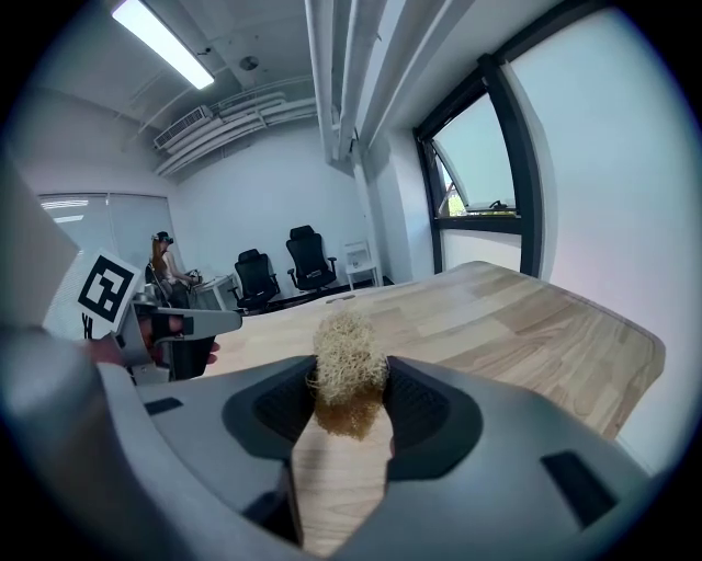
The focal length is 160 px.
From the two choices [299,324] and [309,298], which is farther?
[309,298]

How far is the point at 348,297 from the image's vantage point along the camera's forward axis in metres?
0.656

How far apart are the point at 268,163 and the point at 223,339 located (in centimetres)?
259.5

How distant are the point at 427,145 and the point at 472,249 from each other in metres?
0.999

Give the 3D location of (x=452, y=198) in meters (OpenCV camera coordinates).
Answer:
(0.957, -0.749, 1.338)

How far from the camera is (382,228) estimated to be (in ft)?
7.244

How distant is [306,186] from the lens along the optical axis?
220.5 cm

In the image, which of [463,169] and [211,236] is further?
[211,236]

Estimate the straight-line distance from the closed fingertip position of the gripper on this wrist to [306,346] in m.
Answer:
0.341

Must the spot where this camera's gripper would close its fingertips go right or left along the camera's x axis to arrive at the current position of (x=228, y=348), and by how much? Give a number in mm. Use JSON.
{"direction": "left", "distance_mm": 396}

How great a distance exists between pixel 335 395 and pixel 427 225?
163.5 centimetres

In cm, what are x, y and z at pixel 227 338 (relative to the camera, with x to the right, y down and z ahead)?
(-46.4, 22.6, 51.8)

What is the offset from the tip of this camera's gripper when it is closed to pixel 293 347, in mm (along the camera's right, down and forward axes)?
(-147, 134, 303)

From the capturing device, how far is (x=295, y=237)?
2284 millimetres

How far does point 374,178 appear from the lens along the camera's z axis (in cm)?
192.3

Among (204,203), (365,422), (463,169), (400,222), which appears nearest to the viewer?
(365,422)

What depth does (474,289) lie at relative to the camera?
470 mm

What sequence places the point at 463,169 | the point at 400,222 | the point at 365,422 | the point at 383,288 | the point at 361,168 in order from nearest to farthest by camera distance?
the point at 365,422 → the point at 383,288 → the point at 463,169 → the point at 400,222 → the point at 361,168

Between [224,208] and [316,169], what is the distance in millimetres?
1578

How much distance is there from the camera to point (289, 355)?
0.383 m

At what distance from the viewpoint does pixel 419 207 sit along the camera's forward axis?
1.386 meters

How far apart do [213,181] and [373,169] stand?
8.305 ft

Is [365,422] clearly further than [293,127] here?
No

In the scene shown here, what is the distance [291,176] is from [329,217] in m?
0.846

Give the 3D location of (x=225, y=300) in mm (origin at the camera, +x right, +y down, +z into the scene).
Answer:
(-2029, 370, 2292)

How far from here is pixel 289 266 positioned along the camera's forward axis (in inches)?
96.94

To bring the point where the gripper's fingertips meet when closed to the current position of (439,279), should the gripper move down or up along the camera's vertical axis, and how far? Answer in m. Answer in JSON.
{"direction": "up", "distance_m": 0.045}
